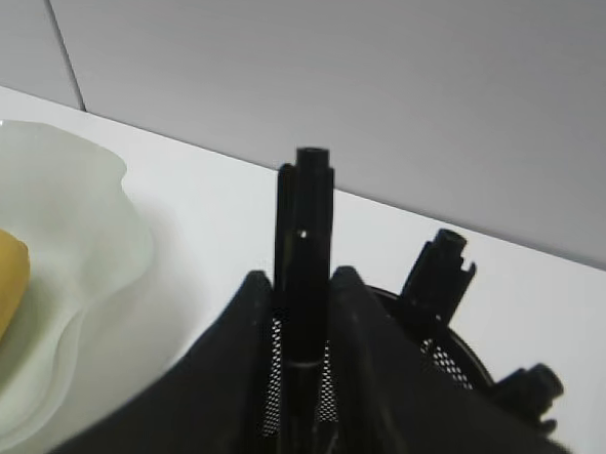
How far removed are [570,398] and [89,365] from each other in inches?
7.96

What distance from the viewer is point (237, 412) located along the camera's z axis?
0.068 metres

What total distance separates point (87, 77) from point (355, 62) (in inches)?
8.41

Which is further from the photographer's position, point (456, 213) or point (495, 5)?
point (456, 213)

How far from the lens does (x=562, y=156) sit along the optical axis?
249mm

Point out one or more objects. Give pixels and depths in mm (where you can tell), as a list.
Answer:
- upright black pen (306, 200): 115 mm
- black mesh pen holder (452, 355)

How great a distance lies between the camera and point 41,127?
0.931 feet

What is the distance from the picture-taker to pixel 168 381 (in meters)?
0.076

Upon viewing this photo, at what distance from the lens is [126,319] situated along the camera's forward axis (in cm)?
23.8

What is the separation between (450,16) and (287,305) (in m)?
0.176

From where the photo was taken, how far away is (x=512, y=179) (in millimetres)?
269

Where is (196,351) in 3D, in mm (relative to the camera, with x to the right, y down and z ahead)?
(-17, 20, 84)

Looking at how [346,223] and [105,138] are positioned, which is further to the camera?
[105,138]

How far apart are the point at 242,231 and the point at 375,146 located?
0.092m

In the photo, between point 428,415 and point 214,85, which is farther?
point 214,85

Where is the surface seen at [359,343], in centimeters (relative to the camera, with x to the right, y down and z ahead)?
(1.0, 2.0, 8.7)

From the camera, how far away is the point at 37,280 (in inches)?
10.55

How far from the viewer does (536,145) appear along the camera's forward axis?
0.251 metres
